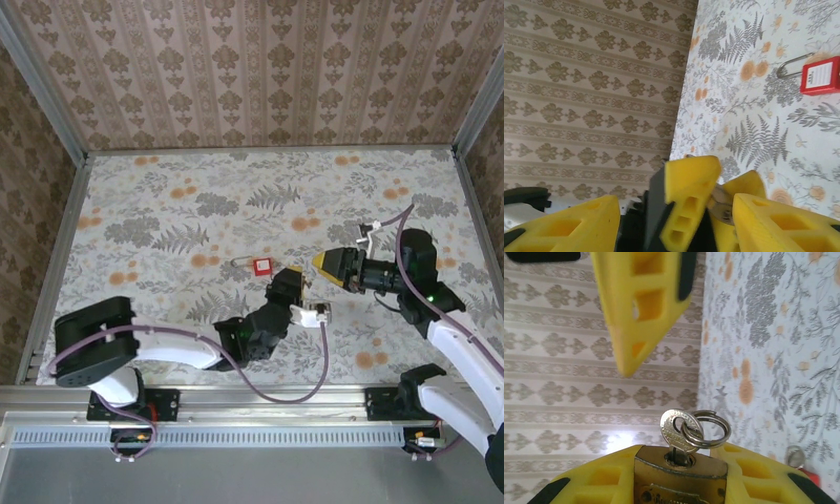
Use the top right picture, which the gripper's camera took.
Operator: pointing at the red padlock located at (x=820, y=75): required horizontal and vertical move
[inches] No need to be exact. Say it as you would aloud.
Robot: Seven inches to the right; one inch up
Operator: Please tell me the depth of the red padlock located at (x=820, y=75) as seen from the camera. [inches] No need to be exact. Say it as you would aloud.
Robot: Ten inches
